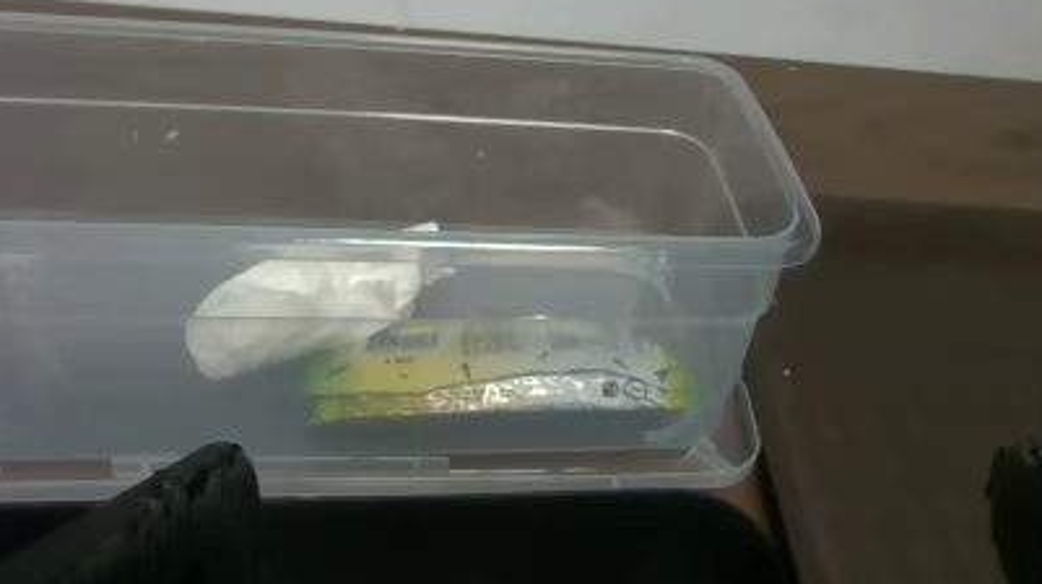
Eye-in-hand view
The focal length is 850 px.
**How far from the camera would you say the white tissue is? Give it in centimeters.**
Close to 24.5 centimeters.

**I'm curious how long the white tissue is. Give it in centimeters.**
around 7.4 centimeters

